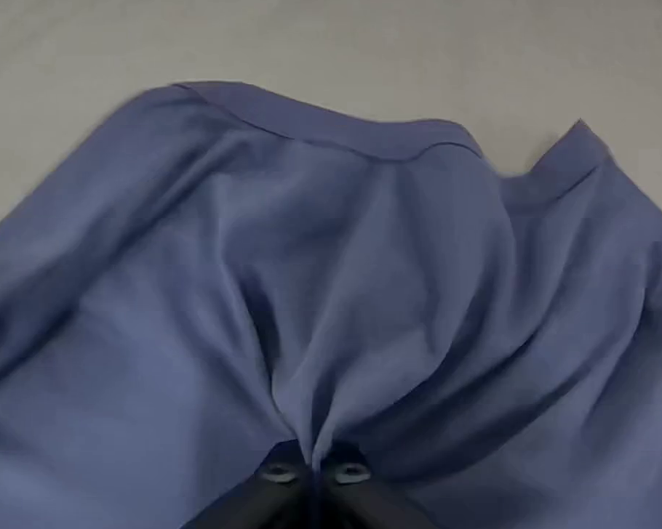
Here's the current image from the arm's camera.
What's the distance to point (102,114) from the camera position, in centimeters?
16.9 cm.
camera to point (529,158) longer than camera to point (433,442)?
Yes.
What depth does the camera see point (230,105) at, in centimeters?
15.8 cm.
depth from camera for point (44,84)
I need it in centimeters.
18.5 cm.
